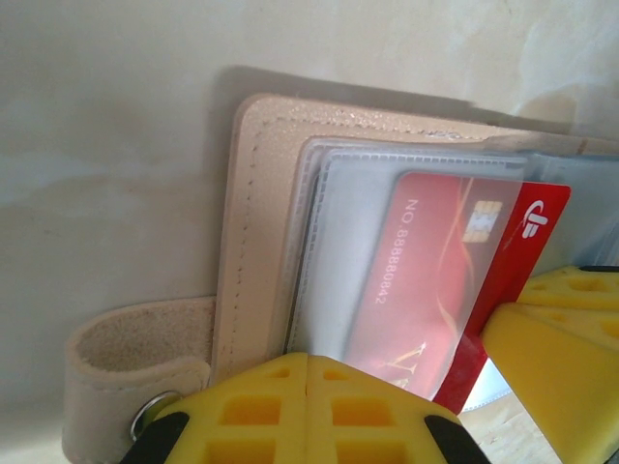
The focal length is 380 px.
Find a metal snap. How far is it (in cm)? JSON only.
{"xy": [145, 414], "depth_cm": 7.1}
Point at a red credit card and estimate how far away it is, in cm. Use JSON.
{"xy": [456, 280], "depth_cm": 10.0}
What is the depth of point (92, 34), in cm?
5.1
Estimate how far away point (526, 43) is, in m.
0.086
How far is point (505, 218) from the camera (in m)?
0.095
